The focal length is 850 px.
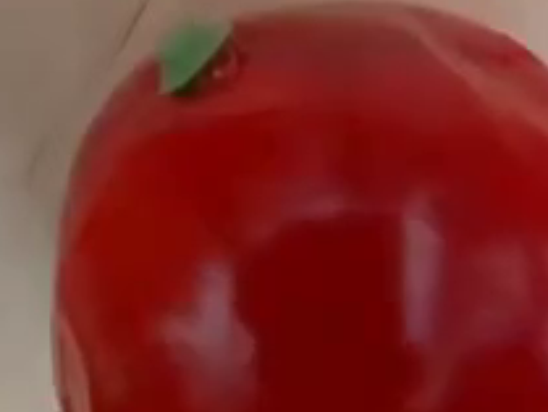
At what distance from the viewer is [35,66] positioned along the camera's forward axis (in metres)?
0.088

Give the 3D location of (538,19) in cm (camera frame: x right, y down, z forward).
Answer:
(2.9, -2.0, 9.4)

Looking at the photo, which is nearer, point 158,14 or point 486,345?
point 486,345

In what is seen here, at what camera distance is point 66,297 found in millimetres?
75

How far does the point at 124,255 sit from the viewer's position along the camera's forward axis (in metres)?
0.069

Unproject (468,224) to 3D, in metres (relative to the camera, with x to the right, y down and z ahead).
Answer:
(0.015, 0.001, 0.064)

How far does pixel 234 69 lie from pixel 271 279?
19 mm

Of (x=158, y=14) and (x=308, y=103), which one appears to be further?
(x=158, y=14)

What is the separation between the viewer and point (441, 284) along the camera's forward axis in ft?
0.211

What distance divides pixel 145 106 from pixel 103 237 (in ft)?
0.041

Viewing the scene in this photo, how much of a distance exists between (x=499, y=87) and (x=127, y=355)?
0.124ft

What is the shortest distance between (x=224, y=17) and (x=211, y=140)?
25mm

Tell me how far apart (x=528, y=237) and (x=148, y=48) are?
44 millimetres

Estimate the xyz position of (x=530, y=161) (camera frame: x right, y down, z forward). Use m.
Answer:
(0.020, -0.003, 0.067)

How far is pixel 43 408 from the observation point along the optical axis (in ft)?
0.385

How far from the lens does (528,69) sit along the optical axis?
78 mm

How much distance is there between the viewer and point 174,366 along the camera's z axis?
0.219 feet

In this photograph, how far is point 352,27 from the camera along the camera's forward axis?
0.075 meters

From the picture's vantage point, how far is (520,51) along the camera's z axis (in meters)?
0.080
